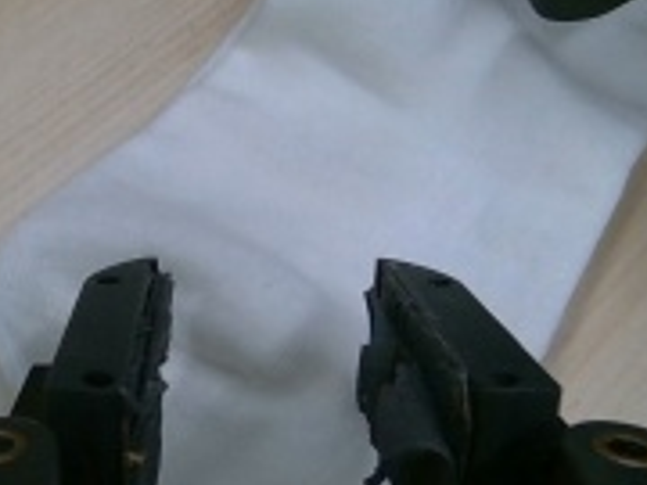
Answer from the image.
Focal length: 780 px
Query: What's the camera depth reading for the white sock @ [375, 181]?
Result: 16.1 cm
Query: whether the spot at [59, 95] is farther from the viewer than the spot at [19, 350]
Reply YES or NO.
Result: YES
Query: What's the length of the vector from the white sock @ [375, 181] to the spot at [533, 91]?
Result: 4.7 cm
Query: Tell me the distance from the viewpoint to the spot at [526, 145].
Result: 17.5 cm
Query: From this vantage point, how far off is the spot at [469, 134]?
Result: 17.2 cm
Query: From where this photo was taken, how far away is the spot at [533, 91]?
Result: 18.3 cm
